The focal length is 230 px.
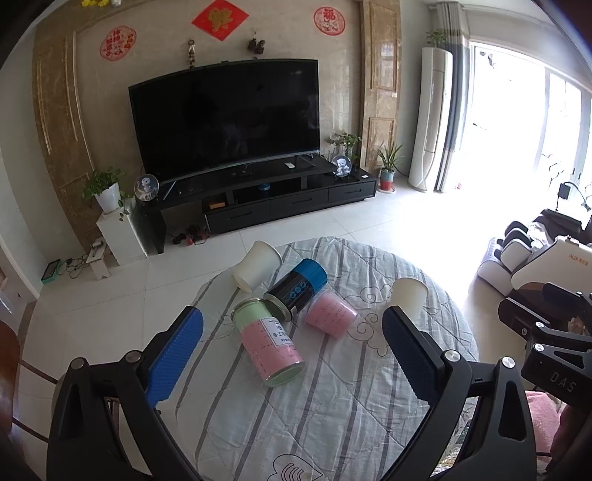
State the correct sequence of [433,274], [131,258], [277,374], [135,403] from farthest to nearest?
[131,258], [433,274], [277,374], [135,403]

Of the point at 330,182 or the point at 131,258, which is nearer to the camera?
the point at 131,258

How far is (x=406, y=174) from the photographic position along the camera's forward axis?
8.512 feet

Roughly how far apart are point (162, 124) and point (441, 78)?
2.62 meters

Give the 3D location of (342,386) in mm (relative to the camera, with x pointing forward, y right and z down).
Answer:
(292, 78, 218)

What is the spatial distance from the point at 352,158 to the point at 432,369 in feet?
7.80

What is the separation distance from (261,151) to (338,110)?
887mm

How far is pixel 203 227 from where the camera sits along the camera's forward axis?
1.80 metres

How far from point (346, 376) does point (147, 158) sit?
1.77 meters

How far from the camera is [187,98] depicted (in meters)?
1.24

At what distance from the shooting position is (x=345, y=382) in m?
0.30

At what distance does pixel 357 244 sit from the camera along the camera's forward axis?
0.54 m

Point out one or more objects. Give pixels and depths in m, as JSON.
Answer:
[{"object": "labelled tin", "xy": [268, 342], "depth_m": 0.296}, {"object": "pink cup", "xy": [330, 315], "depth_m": 0.341}]

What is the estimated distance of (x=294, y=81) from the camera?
1.43m

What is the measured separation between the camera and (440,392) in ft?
0.17

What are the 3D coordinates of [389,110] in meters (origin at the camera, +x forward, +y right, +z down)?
(1.928, 1.028, -1.393)

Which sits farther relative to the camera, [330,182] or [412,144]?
[412,144]

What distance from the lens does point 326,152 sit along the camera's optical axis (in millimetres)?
2106
